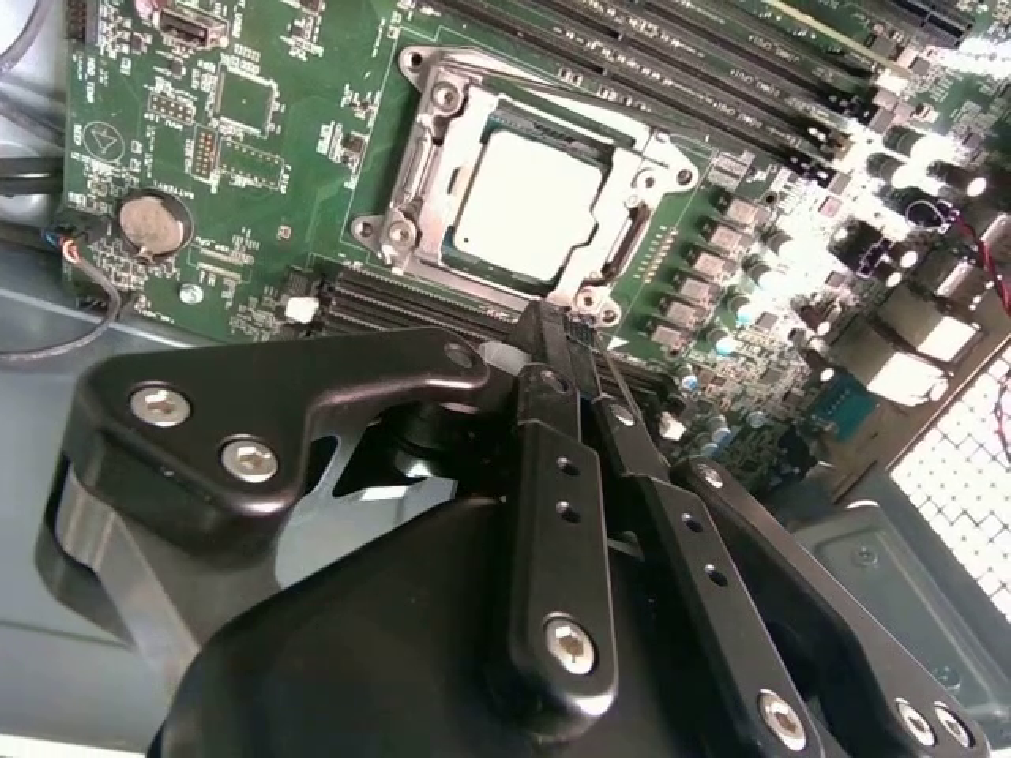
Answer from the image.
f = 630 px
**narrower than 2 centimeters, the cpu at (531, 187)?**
No

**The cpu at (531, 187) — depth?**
20.1 centimeters

